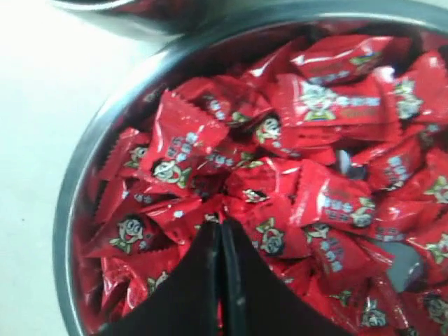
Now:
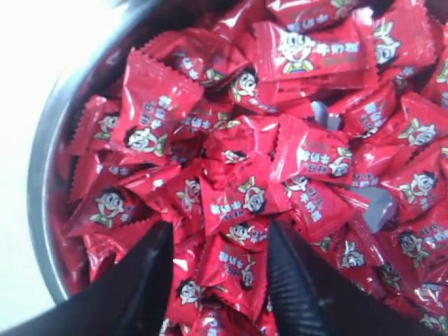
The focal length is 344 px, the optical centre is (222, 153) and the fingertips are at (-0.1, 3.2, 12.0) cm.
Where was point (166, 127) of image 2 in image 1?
[190, 161]
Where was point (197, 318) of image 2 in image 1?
out of view
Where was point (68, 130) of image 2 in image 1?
[101, 156]
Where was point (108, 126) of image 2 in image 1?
[137, 156]
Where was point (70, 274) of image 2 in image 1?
[83, 296]
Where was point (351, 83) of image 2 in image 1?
[372, 135]
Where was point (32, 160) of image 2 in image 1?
[65, 181]
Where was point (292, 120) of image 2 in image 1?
[314, 166]
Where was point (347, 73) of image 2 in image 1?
[368, 125]
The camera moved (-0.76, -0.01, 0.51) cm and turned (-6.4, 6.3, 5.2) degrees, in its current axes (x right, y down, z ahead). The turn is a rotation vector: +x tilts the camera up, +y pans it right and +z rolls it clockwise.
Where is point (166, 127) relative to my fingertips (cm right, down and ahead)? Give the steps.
Match in image 1: (190, 161)
Lens distortion: small
With the camera's turn undone = (190, 161) rotated by (6.4, -6.3, -5.2) degrees = (150, 127)
Parallax in x = 150 − 166 = -16 px
Pixels from centre = 150 − 222 = -72 px
Depth = (focal length × move right − pixels from centre × move ahead) / parallax = (344 × (-0.76) − (-72) × 0.51) / (-16) = (-261.44 − (-36.72)) / (-16) = -224.72 / (-16) = 14.0 cm
Right of the camera = (x − centre x) × depth / focal length = (166 − 222) × 14.0 / 344 = -2.3 cm
Down from the camera = (y − centre y) × depth / focal length = (127 − 153) × 14.0 / 344 = -1.1 cm
From the fingertips = (right, down, depth) − fingertips = (-2.3, -1.1, 14.0) − (-0.1, 3.2, 12.0) = (-2.2, -4.3, 2.0) cm
Would closing now pinch that exact spot? no
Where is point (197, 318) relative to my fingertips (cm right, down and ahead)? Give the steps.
Match in image 1: out of view, so can't triangulate
Estimated depth ≈ 17.1 cm
Right of the camera = (x − centre x) × depth / focal length = (197 − 222) × 17.1 / 344 = -1.2 cm
Down from the camera = (y − centre y) × depth / focal length = (318 − 153) × 17.1 / 344 = 8.2 cm
From the fingertips = (right, down, depth) − fingertips = (-1.2, 8.2, 17.1) − (-0.1, 3.2, 12.0) = (-1.1, 5.0, 5.1) cm
Would closing now pinch that exact spot? no
